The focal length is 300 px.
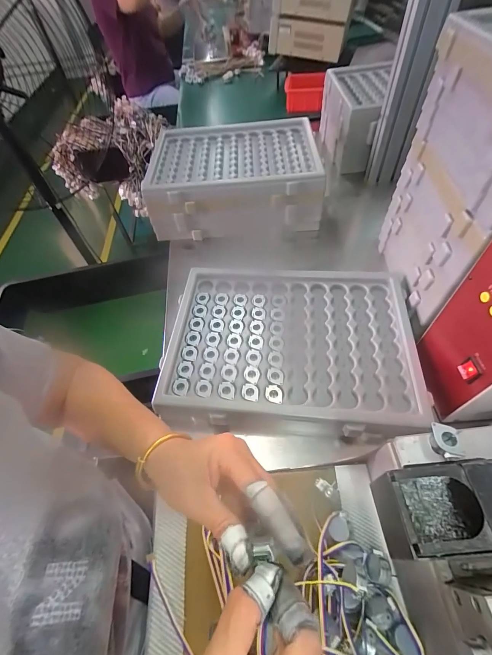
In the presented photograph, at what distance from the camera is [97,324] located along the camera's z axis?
0.937 m

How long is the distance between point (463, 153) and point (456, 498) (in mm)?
420

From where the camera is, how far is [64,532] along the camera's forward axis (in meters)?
0.200

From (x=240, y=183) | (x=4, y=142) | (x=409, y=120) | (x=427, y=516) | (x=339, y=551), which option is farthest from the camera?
(x=4, y=142)

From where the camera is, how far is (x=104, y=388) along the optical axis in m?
0.326

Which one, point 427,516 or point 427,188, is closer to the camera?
point 427,516

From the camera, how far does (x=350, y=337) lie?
0.498 metres

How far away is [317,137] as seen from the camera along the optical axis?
1.063 metres

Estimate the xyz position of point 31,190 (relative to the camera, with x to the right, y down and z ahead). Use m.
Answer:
(-0.757, -0.484, 1.051)

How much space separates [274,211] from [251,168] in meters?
0.112

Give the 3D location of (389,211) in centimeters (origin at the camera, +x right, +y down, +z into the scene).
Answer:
(30.0, -24.3, 62.2)

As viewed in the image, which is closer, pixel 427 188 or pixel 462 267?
pixel 462 267

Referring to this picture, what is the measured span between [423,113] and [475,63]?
13.8 cm

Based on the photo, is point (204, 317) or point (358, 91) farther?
point (358, 91)

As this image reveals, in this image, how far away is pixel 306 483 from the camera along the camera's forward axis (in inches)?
14.59

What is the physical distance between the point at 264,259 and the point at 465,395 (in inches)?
21.21

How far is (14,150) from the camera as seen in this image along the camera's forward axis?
0.960 metres

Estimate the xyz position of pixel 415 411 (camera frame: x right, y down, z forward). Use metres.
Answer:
(0.235, 0.117, 0.414)

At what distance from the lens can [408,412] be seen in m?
0.416

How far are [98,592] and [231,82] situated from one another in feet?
6.455

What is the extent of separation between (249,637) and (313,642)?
1.30 inches

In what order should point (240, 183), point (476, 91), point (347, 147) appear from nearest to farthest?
point (476, 91)
point (240, 183)
point (347, 147)

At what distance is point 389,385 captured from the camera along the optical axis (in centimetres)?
44.8
